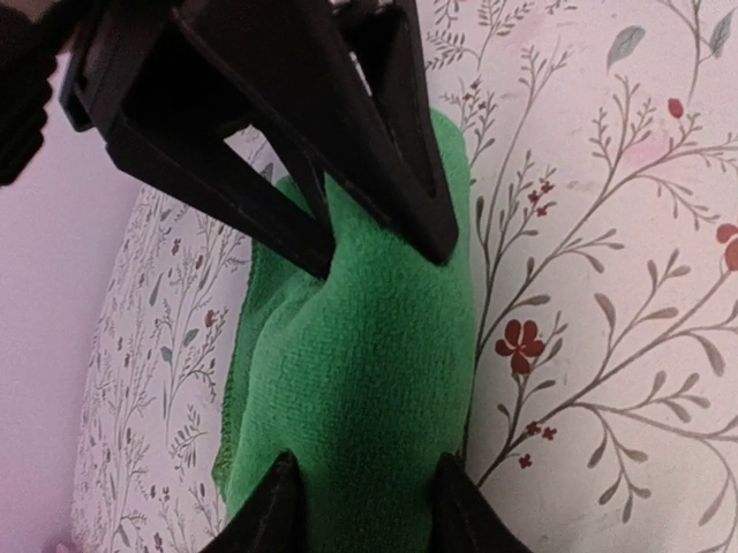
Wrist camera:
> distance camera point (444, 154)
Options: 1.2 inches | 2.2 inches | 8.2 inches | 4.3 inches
4.3 inches
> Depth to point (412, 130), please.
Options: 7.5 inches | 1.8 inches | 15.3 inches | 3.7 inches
3.7 inches
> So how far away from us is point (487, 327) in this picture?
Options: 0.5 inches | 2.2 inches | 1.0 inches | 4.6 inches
4.6 inches
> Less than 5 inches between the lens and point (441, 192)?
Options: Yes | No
Yes
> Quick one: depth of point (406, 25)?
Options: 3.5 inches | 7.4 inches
3.5 inches
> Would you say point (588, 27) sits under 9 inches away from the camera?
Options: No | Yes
Yes
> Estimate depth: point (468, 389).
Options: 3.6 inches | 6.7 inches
3.6 inches
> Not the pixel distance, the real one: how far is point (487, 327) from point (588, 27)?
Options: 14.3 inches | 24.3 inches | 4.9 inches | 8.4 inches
4.9 inches
